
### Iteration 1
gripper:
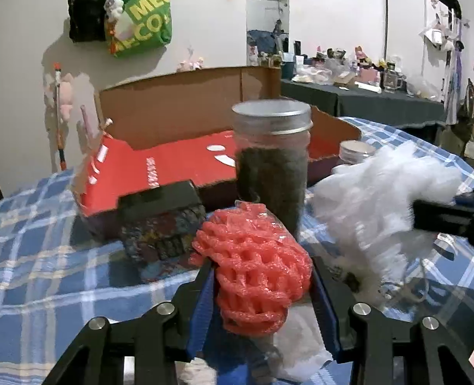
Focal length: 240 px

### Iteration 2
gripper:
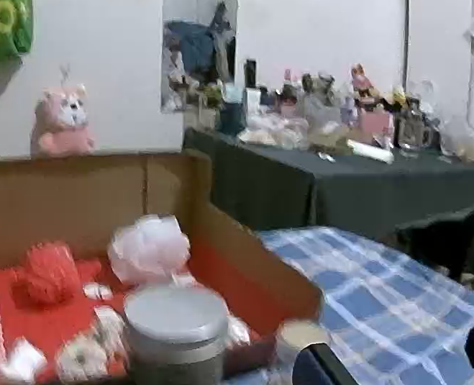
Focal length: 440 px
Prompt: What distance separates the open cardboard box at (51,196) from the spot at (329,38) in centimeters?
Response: 162.7 cm

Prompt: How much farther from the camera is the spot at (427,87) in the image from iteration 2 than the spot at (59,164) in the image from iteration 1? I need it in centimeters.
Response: 88.0 cm

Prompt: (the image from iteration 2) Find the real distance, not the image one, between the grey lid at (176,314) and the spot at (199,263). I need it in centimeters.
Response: 32.5 cm

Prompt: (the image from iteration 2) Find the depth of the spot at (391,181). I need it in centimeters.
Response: 118.8 cm

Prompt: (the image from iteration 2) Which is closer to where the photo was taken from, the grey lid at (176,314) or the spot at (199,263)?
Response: the grey lid at (176,314)

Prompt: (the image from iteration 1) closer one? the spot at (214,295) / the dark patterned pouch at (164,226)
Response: the spot at (214,295)

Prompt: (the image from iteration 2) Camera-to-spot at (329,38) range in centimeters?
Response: 182.6 cm

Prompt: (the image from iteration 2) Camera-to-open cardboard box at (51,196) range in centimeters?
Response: 48.4 cm

